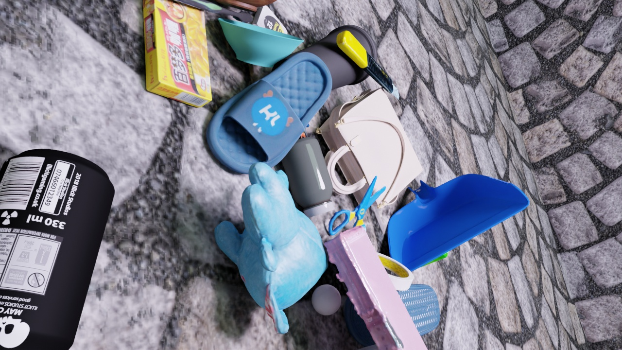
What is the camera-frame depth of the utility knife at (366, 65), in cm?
74.8
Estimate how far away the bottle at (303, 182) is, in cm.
63.7
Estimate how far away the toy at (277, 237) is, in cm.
49.7
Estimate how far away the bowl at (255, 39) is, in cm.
62.6
